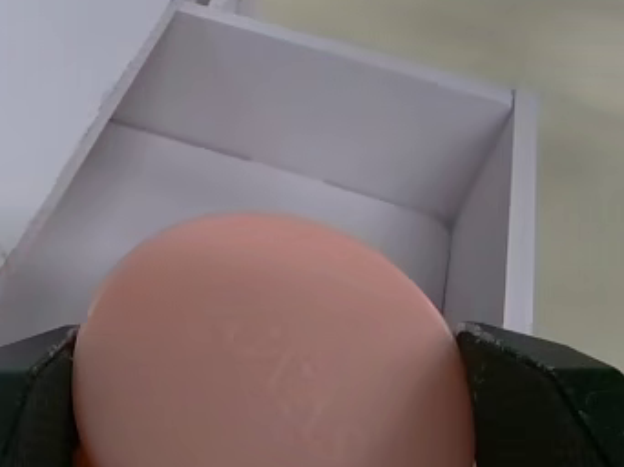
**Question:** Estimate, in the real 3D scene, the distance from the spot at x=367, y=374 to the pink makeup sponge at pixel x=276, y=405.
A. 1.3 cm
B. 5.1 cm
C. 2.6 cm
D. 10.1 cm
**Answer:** A

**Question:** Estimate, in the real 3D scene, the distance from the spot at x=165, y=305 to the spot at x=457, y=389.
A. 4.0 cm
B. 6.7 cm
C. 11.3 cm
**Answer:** A

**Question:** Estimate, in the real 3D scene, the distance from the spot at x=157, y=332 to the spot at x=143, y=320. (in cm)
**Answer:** 0.3 cm

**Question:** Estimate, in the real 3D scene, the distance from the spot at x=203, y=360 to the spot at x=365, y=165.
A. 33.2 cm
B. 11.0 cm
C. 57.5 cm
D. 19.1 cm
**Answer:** B

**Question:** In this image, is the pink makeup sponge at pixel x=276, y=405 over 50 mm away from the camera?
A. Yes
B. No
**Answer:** A

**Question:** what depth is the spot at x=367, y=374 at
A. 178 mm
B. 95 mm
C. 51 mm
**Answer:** B

